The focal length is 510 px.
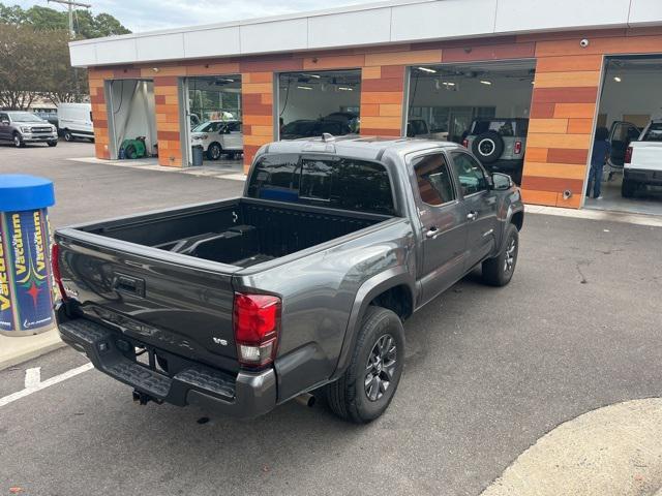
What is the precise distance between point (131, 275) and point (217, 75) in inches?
608

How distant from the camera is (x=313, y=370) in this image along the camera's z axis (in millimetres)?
2744

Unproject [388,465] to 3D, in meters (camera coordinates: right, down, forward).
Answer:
(0.33, 1.26, 2.93)

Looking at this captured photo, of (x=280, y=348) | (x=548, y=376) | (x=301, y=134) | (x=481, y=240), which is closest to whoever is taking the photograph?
(x=280, y=348)

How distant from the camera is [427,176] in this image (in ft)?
13.7

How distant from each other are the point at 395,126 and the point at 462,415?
10.9 meters

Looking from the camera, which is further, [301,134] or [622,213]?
[301,134]

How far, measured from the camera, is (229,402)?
248 centimetres

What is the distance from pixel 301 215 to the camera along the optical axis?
420 centimetres

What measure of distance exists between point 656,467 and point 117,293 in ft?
10.7

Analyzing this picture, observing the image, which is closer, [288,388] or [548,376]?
[288,388]

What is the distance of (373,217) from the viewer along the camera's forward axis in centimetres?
385

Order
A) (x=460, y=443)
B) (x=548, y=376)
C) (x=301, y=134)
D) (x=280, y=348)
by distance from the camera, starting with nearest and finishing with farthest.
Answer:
(x=280, y=348), (x=460, y=443), (x=548, y=376), (x=301, y=134)

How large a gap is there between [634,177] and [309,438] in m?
11.4

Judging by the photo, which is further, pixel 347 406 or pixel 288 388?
pixel 347 406

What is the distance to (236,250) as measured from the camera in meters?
4.26

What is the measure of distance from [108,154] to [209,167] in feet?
17.4

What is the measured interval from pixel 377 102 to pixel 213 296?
473 inches

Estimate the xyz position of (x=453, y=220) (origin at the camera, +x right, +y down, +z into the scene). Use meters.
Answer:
(1.05, -0.24, 4.35)

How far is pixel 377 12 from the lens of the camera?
40.8 feet

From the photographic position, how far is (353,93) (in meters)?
26.8

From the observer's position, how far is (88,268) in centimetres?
301

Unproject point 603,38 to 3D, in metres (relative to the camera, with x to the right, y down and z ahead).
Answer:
(5.57, -4.28, 10.33)
